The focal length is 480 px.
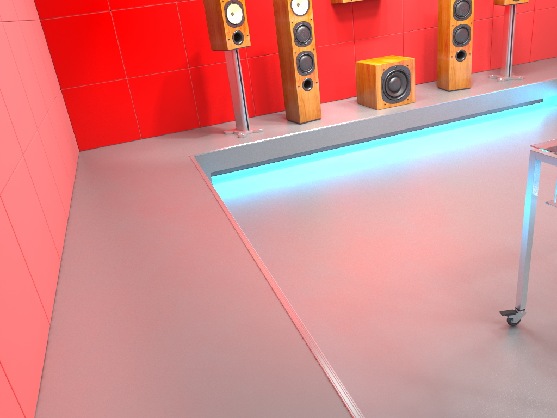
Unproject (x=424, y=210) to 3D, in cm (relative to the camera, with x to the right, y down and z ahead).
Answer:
(83, 1, 274)

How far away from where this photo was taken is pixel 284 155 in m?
3.63

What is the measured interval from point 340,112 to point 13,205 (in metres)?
2.90

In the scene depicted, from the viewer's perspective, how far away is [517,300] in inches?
68.6

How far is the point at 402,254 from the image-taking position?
2.33 m

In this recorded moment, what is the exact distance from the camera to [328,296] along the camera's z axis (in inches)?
82.3

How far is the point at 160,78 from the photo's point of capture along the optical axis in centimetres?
391

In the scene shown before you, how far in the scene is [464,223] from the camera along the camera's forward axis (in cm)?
254

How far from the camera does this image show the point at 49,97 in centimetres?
302

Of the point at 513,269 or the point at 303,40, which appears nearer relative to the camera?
the point at 513,269

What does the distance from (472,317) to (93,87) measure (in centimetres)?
321

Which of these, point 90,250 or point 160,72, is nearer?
point 90,250

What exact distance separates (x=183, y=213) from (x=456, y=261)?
135 centimetres

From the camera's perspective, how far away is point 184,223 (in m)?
2.37

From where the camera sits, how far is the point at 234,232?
221cm

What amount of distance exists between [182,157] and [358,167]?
127cm

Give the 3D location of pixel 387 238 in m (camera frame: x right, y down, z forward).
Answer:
(0.56, 0.15, 2.50)

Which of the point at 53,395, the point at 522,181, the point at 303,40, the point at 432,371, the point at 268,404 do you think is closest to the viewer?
the point at 268,404

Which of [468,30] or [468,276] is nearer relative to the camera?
[468,276]

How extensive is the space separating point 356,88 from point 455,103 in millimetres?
937

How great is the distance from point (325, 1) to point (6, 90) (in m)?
2.94

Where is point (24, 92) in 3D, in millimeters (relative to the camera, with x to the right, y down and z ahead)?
(-1198, -547, 2273)

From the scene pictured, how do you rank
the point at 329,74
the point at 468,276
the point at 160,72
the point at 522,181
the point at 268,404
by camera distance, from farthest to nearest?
the point at 329,74 > the point at 160,72 > the point at 522,181 > the point at 468,276 > the point at 268,404
